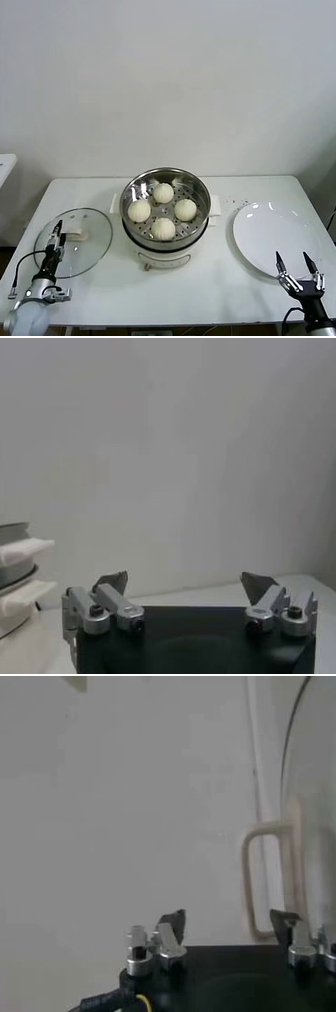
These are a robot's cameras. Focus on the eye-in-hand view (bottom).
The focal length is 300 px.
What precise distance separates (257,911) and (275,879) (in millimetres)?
128

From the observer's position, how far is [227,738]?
525 mm

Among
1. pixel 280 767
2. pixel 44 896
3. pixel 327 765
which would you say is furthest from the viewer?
pixel 44 896

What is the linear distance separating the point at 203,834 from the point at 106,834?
174 mm

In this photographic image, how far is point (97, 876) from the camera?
0.571 m

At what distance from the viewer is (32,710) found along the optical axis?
55.9 centimetres

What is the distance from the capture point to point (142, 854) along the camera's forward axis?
558 mm

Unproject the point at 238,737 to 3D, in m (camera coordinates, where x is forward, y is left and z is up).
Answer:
(0.523, -0.124, 0.188)

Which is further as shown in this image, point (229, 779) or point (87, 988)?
point (87, 988)

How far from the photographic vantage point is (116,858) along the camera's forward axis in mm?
564

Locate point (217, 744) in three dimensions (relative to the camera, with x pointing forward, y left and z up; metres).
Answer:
(0.528, -0.089, 0.177)

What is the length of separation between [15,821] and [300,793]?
497 millimetres

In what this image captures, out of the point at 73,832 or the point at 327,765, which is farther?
the point at 73,832

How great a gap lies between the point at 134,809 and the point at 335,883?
406 millimetres

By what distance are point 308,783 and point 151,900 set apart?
0.382 metres

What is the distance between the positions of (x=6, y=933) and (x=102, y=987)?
20.2cm

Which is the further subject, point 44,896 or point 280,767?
point 44,896

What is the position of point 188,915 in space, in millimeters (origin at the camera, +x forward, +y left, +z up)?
(555, -39, -132)

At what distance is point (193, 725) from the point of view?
53.1cm

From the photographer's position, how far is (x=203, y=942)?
1.819 feet

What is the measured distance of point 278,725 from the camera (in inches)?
13.03

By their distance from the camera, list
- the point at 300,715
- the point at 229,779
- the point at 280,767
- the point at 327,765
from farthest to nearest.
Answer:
the point at 229,779 → the point at 280,767 → the point at 300,715 → the point at 327,765

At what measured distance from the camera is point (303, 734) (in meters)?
0.249
